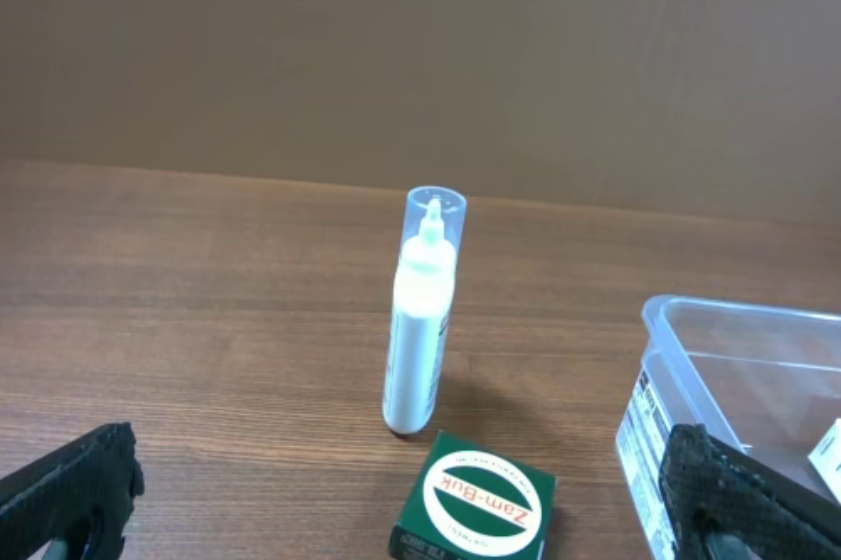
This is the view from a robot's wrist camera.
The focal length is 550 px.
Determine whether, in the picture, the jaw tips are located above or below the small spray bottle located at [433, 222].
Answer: below
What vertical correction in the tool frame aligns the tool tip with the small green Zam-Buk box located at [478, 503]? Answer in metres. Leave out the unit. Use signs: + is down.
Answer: 0.144
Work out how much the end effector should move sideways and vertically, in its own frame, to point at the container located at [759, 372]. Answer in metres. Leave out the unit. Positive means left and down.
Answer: (-0.203, 0.121)
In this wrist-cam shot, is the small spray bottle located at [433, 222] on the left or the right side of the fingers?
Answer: right
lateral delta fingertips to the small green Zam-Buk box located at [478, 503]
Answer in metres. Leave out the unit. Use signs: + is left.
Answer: -0.036
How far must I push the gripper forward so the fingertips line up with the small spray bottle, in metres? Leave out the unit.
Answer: 0.180
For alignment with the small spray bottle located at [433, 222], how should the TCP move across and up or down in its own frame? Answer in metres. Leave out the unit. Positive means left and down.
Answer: (-0.015, 0.031)
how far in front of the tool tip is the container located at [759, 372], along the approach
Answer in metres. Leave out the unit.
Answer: 0.178
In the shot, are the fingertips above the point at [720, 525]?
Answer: yes
